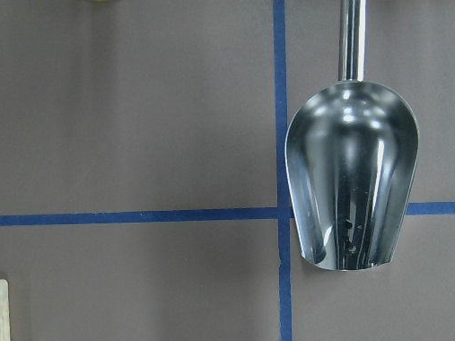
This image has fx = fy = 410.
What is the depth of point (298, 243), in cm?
35.4
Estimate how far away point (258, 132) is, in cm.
36.1
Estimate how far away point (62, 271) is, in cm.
38.4
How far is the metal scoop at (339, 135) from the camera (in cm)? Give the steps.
True size ≈ 9.4 cm
Opposite edges: (286, 135), (417, 135)
Size in the image = 417 − 286 = 131 px
Distance from the camera = focal length × true size ÷ size in the image = 410 × 9.4 ÷ 131 = 29.4 cm
